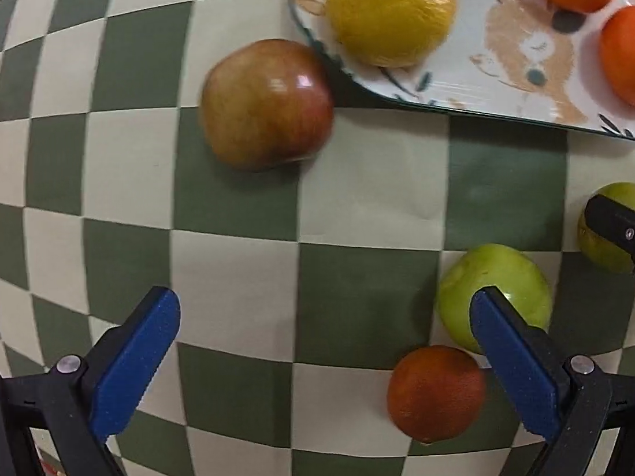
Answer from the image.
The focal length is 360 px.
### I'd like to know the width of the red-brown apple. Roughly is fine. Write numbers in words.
Six centimetres.

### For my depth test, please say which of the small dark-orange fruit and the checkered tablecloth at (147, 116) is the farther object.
The checkered tablecloth.

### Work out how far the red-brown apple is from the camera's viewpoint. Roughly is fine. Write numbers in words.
Fourteen centimetres.

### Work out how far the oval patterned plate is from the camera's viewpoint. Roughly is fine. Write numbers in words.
Seventeen centimetres.

